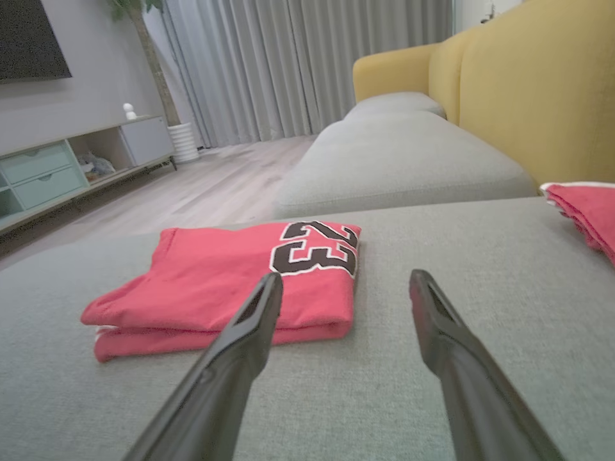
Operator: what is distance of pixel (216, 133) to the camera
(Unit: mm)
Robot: 4033 millimetres
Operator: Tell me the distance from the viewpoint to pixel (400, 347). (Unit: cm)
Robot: 20.2 centimetres
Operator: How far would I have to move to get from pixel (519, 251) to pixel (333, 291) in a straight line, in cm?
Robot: 18.3 centimetres
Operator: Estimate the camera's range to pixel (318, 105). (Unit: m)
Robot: 3.611 metres
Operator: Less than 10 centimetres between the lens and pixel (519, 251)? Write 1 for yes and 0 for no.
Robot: 0
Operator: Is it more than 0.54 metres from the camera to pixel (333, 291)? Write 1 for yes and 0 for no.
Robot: 0
